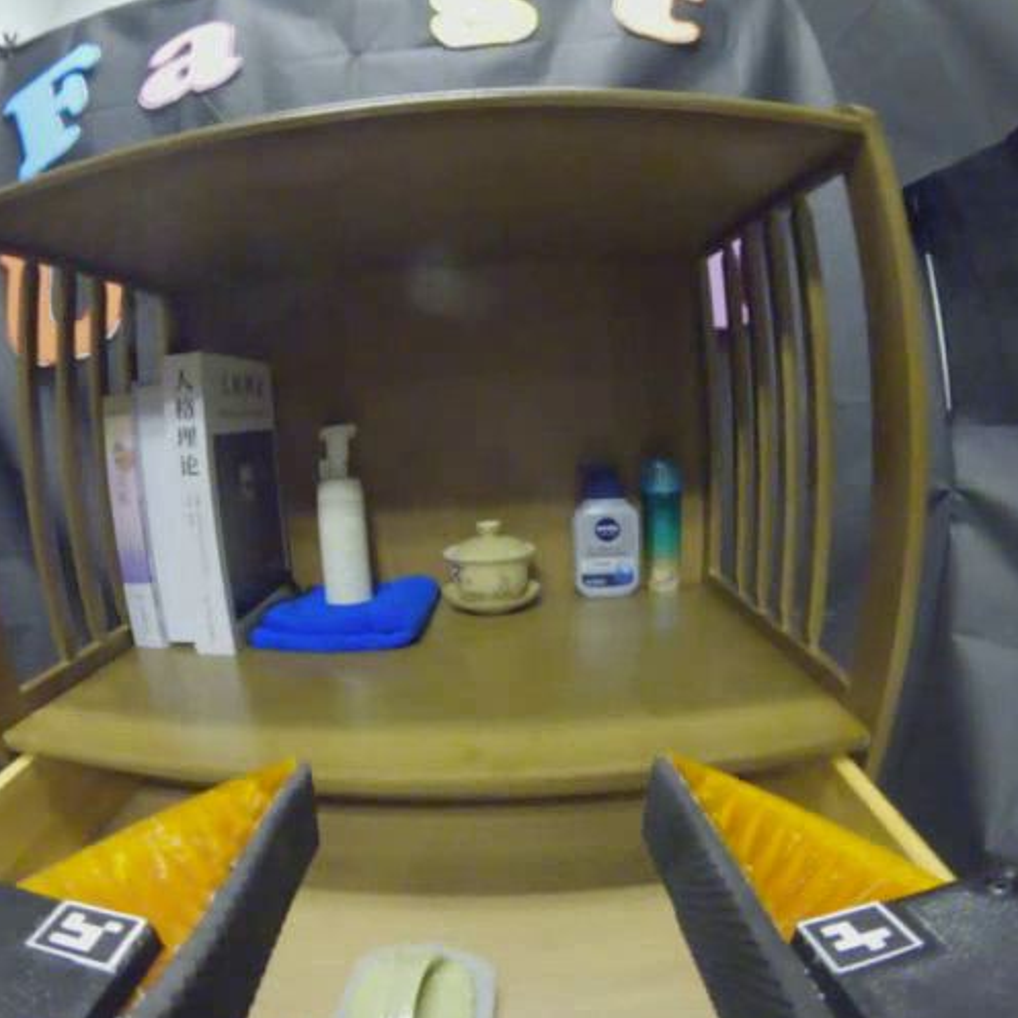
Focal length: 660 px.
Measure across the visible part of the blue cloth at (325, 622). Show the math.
True span ≈ 15.2 cm
Opposite edges: (254, 633), (433, 607)
Span in pixels = sqrt((433 - 254)^2 + (633 - 607)^2) = 181 px
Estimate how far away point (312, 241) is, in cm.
48.5
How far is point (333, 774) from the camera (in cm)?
31.4
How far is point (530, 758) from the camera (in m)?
0.329
